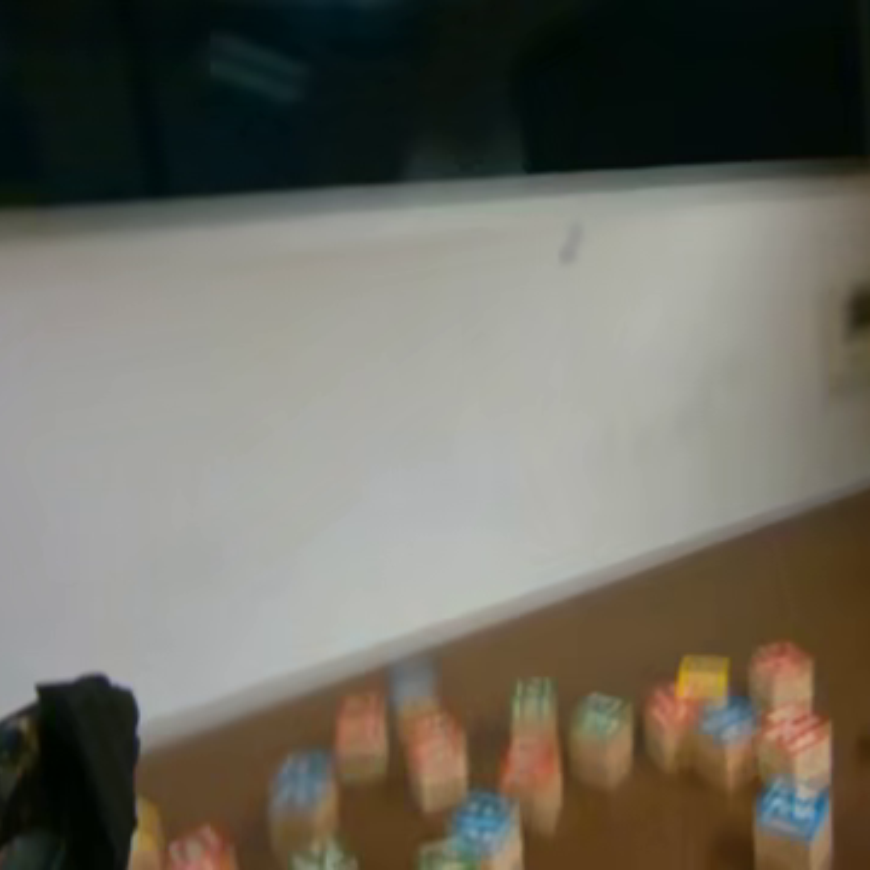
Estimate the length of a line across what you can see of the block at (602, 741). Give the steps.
Real span ≈ 3.9 cm
Edge pixels: (571, 741), (631, 741)
Apparent span = 631 − 571 = 60 px
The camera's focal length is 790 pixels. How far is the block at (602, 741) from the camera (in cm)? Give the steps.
Distance = focal length × real span ÷ apparent span = 790 × 3.9 ÷ 60 = 51.4 cm
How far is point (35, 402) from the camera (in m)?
0.538
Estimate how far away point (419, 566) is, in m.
0.701
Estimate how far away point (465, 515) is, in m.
0.720
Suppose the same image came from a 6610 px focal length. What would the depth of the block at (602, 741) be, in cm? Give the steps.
Distance = focal length × real span ÷ apparent span = 6610 × 3.9 ÷ 60 = 429.6 cm
